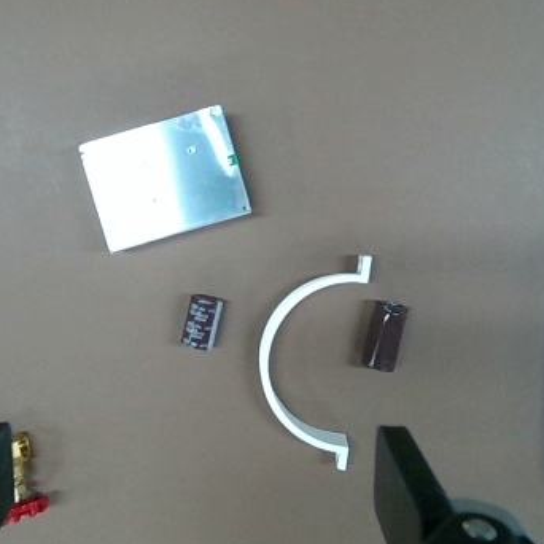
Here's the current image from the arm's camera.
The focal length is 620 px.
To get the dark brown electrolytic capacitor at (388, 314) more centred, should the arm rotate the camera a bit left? no
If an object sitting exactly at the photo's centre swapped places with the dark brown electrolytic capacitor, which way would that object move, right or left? right
